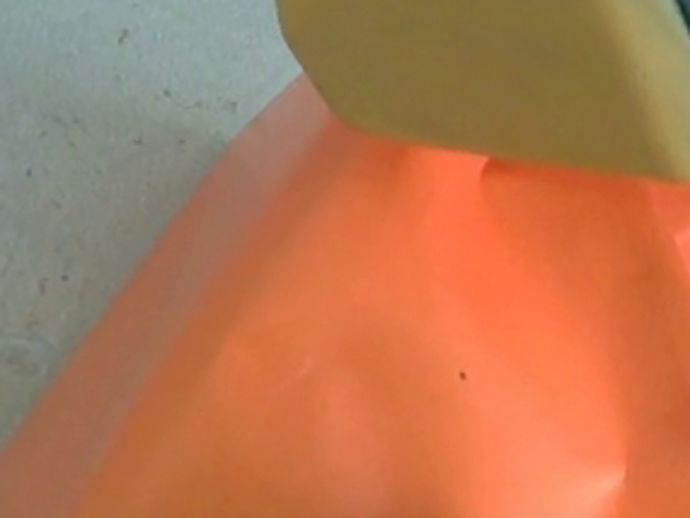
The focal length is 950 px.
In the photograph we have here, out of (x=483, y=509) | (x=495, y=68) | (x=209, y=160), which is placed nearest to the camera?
(x=495, y=68)

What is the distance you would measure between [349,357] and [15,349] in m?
0.154

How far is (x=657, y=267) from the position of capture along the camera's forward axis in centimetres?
10.5

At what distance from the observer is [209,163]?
0.819 ft

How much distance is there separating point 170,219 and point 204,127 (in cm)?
2.6

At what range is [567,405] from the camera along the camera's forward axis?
102mm

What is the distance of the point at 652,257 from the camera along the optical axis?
0.344 feet

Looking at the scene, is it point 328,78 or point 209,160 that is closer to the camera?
point 328,78

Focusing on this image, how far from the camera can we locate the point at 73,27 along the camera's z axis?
24.3cm

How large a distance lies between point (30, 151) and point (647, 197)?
170mm

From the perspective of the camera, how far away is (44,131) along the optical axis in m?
0.237

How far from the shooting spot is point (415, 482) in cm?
9.4

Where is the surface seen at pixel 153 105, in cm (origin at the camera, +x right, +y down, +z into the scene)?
(-4.7, -3.9, 24.7)

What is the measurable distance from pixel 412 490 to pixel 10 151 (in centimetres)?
17.0

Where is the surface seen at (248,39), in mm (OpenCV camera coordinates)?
(-25, -59, 259)

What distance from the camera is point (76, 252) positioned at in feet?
0.773

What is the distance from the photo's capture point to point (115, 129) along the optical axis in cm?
24.3

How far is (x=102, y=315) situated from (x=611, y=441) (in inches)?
6.07

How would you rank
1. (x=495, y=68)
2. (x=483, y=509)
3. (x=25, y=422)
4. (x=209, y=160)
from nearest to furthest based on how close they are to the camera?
1. (x=495, y=68)
2. (x=483, y=509)
3. (x=25, y=422)
4. (x=209, y=160)

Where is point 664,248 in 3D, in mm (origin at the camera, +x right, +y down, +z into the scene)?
(37, -1, 105)

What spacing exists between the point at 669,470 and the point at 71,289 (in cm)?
16.6

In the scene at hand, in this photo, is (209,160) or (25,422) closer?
(25,422)
